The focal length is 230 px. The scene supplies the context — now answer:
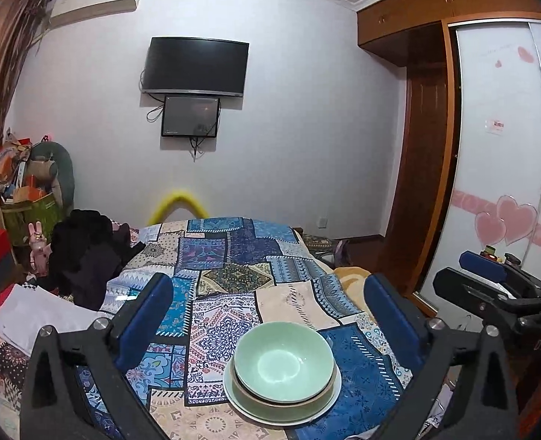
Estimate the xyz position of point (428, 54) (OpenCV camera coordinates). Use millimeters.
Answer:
(1441, -1463, 1303)

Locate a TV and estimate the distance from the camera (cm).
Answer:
[197,66], 126.3 cm

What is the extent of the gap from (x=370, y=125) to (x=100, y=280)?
2.330 meters

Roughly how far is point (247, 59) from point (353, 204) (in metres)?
1.634

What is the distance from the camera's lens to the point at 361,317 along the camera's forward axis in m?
0.493

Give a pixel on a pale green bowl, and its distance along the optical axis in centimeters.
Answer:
(283, 361), 32.7 centimeters

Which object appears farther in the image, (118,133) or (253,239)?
(118,133)

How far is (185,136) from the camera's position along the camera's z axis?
4.680 ft

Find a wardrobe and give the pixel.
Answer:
(494,154)

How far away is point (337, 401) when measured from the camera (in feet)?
0.896

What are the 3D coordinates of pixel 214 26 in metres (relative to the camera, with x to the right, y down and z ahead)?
(-0.421, -1.425, 1.230)

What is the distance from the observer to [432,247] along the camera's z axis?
4.024 feet

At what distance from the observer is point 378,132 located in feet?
6.606

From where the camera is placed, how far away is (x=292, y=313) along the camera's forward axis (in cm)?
53.1

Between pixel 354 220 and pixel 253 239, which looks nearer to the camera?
pixel 253 239

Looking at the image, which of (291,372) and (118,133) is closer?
(291,372)

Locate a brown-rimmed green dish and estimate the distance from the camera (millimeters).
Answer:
(254, 399), 237 millimeters

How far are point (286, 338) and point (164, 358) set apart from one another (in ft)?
0.791

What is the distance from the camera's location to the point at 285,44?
56.98 inches

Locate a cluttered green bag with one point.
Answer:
(32, 207)

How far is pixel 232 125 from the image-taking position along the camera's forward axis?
156.5 centimetres

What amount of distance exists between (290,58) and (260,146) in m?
0.780

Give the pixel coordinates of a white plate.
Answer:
(318, 412)
